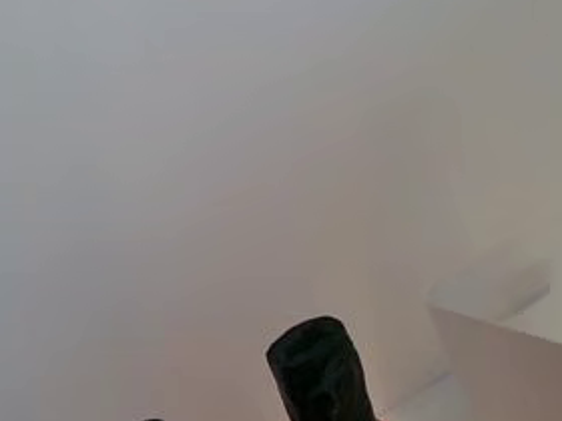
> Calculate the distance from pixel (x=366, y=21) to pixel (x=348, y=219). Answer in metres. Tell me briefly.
The distance is about 0.143 m.
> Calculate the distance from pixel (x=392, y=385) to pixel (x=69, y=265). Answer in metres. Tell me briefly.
The distance is about 0.279 m.
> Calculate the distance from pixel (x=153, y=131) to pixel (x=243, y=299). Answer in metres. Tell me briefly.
The distance is about 0.134 m.
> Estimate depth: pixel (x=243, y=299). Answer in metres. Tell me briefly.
It's 0.557 m away.
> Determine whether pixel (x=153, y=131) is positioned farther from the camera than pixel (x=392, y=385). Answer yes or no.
no
